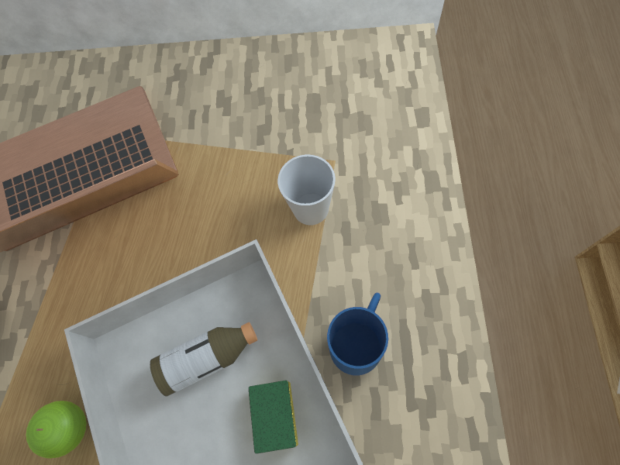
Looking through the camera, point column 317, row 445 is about 636 mm away.
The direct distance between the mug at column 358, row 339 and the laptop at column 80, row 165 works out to 580 mm.
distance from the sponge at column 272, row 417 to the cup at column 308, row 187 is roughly 361 mm
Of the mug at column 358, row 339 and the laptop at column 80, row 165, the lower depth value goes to the mug.
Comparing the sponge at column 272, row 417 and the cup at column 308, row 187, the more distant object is the cup.
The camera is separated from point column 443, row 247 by 734 mm.
